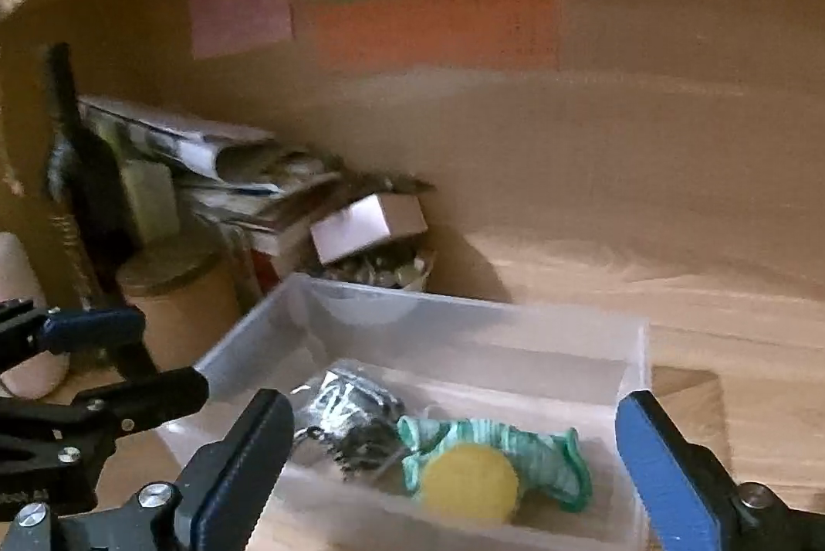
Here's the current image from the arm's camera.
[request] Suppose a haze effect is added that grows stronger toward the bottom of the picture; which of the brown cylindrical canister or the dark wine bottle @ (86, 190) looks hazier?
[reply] the brown cylindrical canister
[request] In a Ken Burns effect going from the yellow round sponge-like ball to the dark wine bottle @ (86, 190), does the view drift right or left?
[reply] left
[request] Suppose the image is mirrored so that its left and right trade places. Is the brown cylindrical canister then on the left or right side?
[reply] right
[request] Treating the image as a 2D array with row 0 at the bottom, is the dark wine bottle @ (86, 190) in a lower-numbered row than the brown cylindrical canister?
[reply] no
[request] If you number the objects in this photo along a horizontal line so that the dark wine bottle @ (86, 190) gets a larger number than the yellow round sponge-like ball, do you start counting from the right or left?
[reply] right
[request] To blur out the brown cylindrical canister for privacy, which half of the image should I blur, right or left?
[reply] left
